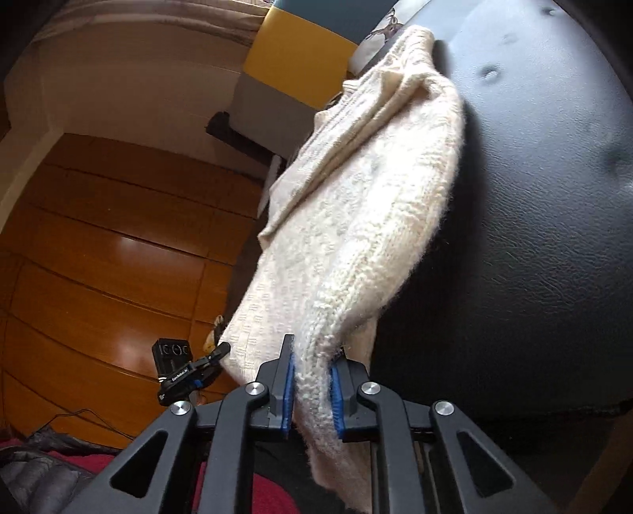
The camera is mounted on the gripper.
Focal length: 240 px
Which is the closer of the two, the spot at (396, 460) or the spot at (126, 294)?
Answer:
spot at (396, 460)
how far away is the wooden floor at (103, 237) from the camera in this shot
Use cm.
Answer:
107
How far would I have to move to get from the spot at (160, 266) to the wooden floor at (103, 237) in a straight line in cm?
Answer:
46
